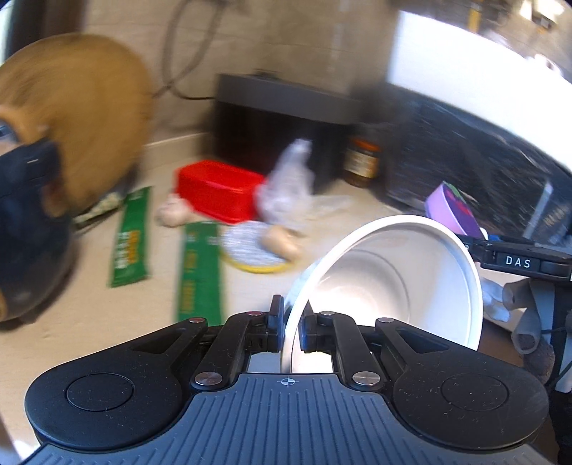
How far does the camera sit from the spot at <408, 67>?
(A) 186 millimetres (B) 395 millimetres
B
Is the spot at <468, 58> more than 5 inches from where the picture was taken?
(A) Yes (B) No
A
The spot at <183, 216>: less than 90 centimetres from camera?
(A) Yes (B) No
A
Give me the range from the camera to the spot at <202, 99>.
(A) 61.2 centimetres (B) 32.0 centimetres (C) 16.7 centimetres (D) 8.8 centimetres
A
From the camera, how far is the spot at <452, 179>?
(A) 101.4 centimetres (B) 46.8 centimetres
B
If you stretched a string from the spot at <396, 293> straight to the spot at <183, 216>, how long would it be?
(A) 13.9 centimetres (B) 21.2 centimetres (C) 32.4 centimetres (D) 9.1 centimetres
C
